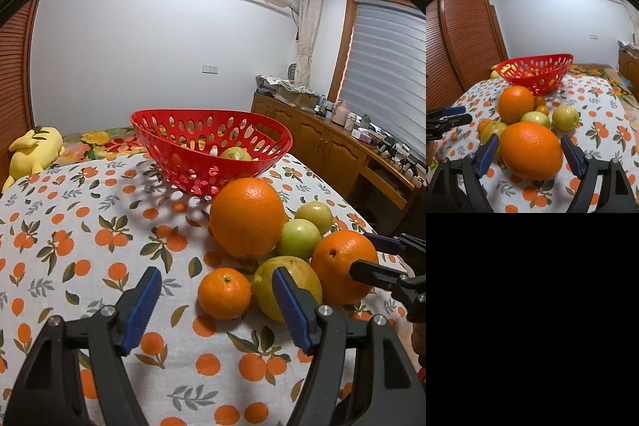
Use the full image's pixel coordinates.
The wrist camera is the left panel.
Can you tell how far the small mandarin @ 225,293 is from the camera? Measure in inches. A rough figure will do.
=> roughly 6 in
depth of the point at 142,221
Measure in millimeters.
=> roughly 244 mm
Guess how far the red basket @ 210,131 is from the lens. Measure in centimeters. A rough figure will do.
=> roughly 39 cm
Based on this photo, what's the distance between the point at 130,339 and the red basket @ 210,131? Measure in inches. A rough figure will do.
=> roughly 15 in
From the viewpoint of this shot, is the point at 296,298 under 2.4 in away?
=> no
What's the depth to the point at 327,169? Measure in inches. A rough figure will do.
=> roughly 55 in
